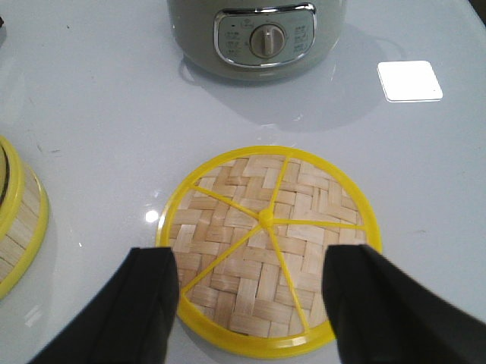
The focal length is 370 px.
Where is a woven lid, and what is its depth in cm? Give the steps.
Location: (248, 225)
Endpoints: (212, 342), (311, 154)
Size in the image = √((311 - 212)² + (342 - 154)²) = 212 px
Physical size ≈ 21.9 cm
Depth = focal length · physical size / size in the image = 370 · 21.9 / 212 = 38.2 cm
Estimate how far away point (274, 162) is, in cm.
41.0
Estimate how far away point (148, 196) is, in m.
0.422
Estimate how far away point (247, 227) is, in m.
0.353
